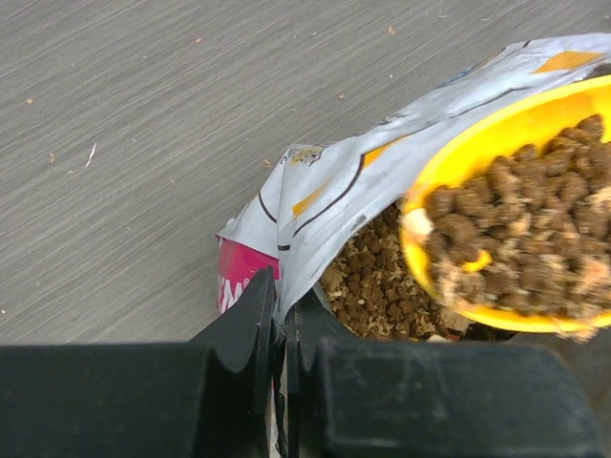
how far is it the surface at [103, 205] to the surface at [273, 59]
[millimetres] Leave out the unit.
222

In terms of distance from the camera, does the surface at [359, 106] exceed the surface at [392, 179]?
yes

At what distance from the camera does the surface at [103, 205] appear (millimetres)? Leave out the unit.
375

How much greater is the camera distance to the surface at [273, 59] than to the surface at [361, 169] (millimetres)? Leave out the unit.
289

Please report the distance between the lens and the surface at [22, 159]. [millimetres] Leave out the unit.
371

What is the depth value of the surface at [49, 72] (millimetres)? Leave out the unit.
388

